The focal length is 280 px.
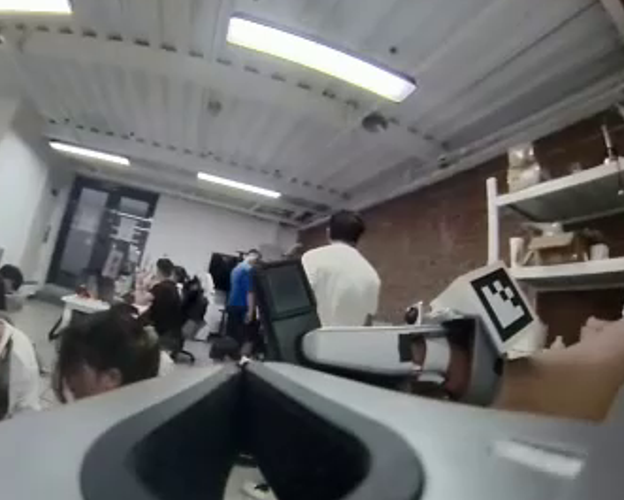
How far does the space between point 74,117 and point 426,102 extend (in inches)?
167.82

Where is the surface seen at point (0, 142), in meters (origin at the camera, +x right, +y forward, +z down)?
(-3.549, 1.906, -1.242)

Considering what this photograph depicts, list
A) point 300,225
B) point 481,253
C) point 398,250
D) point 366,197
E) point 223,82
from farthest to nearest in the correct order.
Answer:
1. point 300,225
2. point 366,197
3. point 398,250
4. point 481,253
5. point 223,82

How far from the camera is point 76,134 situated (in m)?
2.990

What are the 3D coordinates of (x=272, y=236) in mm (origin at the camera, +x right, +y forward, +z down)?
(-734, 5357, -247)

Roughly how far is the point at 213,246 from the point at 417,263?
3253mm

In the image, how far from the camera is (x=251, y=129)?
304.7 centimetres

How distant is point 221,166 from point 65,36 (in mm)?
2716

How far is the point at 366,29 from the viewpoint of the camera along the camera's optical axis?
5.421ft

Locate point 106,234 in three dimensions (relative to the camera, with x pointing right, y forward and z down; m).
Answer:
(-3.242, 3.755, -0.199)

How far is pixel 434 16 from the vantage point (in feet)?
4.862

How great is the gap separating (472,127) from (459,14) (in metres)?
1.333

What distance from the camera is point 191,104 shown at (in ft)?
8.494

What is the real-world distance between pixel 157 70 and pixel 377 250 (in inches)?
124.59

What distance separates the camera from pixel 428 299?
9.399 feet

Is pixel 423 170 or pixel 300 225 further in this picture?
pixel 300 225

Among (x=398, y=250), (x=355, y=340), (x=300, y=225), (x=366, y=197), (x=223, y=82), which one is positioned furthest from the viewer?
(x=300, y=225)

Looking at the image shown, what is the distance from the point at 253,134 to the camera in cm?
316.6

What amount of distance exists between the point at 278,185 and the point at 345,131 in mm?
1827

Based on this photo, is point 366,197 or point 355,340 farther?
point 366,197

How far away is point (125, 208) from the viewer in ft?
12.816

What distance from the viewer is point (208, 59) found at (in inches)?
76.66

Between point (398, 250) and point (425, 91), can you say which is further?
point (398, 250)
